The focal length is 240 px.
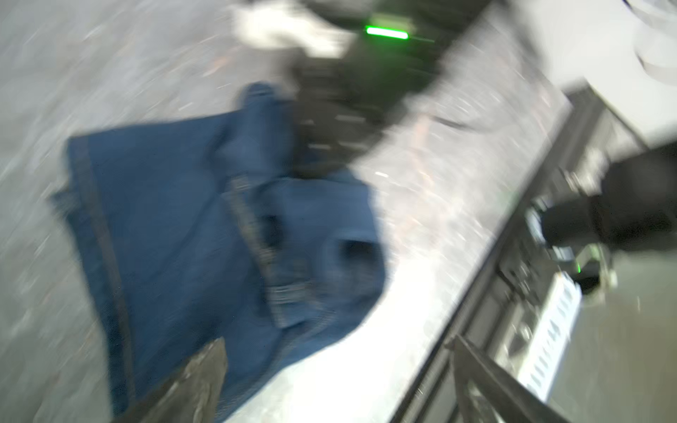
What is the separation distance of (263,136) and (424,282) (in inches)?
8.76

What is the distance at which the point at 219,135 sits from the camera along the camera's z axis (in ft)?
0.810

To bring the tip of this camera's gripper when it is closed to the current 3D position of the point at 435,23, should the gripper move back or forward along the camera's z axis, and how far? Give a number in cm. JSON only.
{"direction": "forward", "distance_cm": 1.9}

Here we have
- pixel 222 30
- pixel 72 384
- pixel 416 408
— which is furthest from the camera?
pixel 222 30

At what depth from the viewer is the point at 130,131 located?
0.230m

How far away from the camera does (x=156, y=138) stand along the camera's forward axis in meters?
0.234

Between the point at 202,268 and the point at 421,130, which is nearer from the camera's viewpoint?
the point at 202,268

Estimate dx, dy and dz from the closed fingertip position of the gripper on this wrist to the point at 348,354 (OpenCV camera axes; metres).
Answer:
(0.012, 0.078, 0.133)

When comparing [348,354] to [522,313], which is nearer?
[348,354]

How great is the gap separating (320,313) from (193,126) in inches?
8.52

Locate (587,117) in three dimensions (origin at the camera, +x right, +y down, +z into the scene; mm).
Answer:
(427, -152, 401)

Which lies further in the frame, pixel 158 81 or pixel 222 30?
pixel 222 30

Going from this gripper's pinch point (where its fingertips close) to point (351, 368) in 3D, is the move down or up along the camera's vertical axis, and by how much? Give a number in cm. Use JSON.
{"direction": "down", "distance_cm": 8.9}

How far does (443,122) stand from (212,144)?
294 millimetres

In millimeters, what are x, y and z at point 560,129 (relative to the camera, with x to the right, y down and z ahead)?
(367, -127, 386)

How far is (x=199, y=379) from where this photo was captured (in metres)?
0.077

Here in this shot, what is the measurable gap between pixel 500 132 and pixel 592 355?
0.961 ft

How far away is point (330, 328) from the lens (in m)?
0.212

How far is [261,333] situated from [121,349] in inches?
4.25

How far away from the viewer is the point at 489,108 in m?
0.357

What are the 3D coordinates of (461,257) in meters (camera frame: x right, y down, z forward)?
(0.150, 0.051, 0.285)

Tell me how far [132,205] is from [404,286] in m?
0.276

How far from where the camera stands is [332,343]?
0.220 metres

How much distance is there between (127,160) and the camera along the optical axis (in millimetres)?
224

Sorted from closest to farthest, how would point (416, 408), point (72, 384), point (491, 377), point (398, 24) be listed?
point (491, 377), point (398, 24), point (72, 384), point (416, 408)

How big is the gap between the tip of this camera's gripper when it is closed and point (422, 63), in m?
0.134

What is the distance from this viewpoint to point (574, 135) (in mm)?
382
